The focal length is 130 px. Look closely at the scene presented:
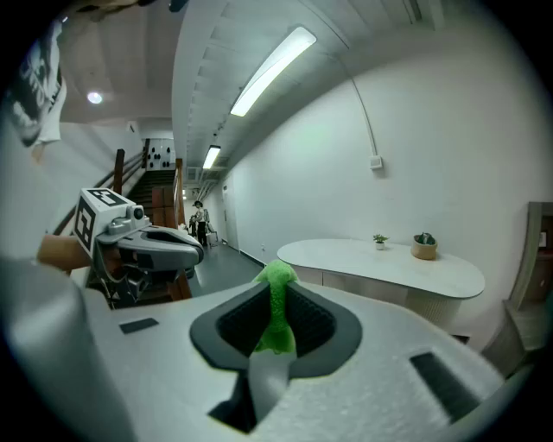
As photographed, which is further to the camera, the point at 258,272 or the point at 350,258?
the point at 258,272

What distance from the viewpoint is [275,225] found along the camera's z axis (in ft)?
6.197

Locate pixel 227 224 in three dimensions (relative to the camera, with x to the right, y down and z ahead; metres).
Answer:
(-1.566, 0.200, 3.893)

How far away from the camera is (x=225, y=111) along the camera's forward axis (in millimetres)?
1605

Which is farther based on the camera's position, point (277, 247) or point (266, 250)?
point (266, 250)

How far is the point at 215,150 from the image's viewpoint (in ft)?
7.242

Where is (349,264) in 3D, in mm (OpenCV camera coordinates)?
(365, 240, 593)

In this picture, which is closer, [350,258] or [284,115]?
[350,258]

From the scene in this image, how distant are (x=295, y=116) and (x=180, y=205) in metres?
2.750

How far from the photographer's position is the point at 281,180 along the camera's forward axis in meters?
1.675

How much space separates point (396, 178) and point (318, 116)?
0.948 metres

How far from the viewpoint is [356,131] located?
847 mm

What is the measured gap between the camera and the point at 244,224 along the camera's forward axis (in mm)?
2788

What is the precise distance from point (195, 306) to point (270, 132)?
2149 mm

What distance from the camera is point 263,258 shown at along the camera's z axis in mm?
2279

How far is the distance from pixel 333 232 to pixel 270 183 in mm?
1147

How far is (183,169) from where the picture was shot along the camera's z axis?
10.280 feet
